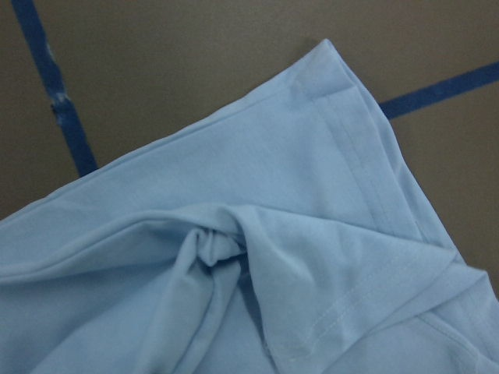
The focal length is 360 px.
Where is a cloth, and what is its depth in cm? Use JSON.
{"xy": [269, 239], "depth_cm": 16.7}
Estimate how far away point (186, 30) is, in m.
0.183
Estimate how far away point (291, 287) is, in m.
0.167
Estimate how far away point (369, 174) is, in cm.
18.3
